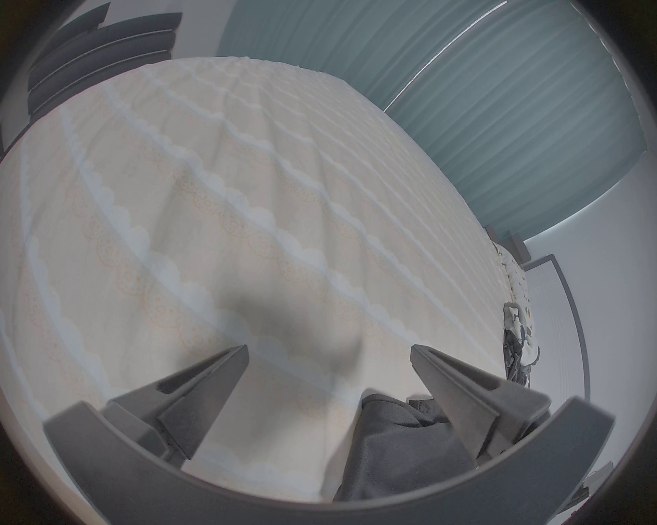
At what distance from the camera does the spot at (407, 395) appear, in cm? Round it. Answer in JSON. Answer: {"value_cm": 14}
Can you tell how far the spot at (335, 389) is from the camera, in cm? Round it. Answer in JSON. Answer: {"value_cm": 11}
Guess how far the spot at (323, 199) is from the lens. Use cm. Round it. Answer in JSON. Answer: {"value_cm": 18}
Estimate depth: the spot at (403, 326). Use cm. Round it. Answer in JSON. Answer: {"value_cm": 18}
